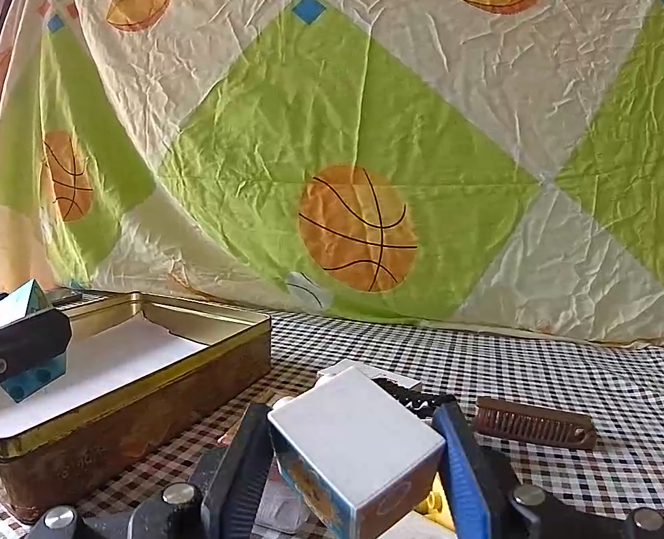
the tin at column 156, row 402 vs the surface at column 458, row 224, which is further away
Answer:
The surface at column 458, row 224.
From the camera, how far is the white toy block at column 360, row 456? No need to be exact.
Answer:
9 cm.
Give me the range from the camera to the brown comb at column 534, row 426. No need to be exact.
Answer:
26 cm.
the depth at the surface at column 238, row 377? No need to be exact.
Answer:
33 cm.
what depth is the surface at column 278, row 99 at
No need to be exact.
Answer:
52 cm.
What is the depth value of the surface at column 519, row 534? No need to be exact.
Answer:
6 cm.
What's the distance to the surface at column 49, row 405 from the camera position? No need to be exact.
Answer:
26 cm.
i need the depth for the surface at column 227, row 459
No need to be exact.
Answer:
9 cm.
